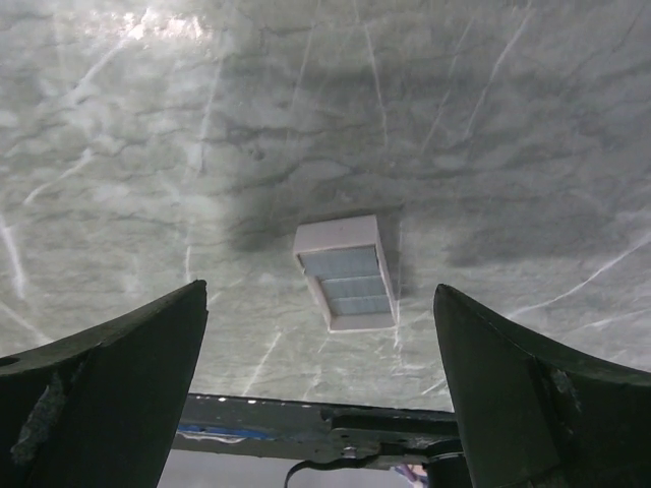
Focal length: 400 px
depth at point column 90, row 465: 80 mm.
point column 345, row 34 camera distance: 100 mm.
point column 498, row 260 camera range: 155 mm.
point column 477, row 292 observed depth: 170 mm.
direct distance point column 498, row 260–point column 477, row 292: 21 mm.
point column 134, row 331 depth from viewpoint: 96 mm.
